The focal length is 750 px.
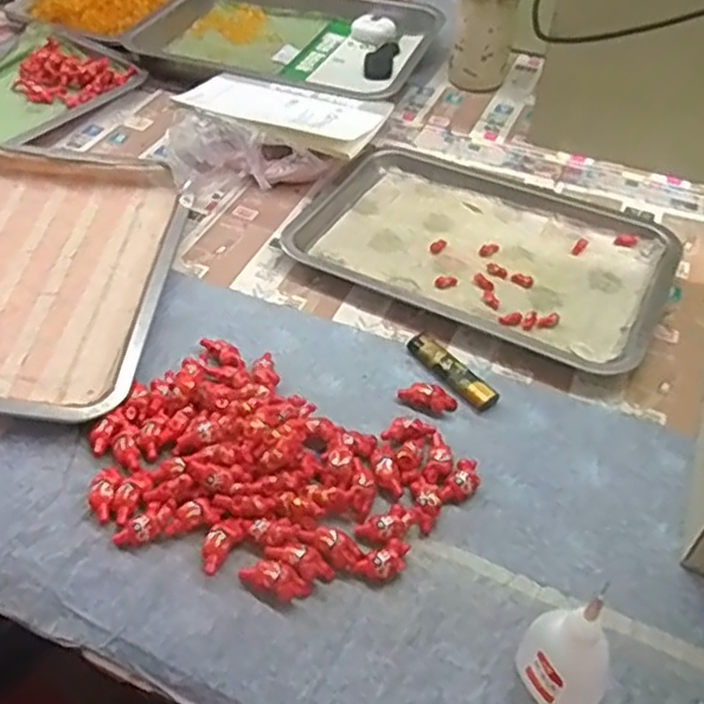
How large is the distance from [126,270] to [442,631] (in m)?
0.384

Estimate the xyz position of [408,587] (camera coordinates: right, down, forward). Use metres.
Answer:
(0.033, 0.140, 0.459)

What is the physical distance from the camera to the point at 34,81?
2.731 ft

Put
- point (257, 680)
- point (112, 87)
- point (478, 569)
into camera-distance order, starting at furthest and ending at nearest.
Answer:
point (112, 87) > point (478, 569) > point (257, 680)

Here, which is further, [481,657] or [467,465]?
[467,465]

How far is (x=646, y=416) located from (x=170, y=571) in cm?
35.1

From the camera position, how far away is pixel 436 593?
456mm

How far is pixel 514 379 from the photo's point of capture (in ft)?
1.898

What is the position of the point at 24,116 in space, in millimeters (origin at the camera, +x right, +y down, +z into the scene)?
(-375, -269, 815)

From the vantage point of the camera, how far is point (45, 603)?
436 millimetres

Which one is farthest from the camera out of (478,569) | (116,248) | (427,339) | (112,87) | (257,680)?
(112,87)

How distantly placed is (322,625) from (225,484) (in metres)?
0.103

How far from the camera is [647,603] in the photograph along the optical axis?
0.461 meters

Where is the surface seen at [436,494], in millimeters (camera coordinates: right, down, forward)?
(54, 92, 496)

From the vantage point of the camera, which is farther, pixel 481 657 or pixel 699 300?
pixel 699 300

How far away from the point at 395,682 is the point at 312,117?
527 mm

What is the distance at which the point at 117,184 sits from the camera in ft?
2.300

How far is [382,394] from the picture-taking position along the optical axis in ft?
1.835

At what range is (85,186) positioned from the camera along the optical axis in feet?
2.293

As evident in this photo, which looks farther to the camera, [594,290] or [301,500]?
[594,290]

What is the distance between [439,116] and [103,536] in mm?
597

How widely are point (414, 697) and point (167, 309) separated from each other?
34.4cm

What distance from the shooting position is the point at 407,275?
0.656 metres
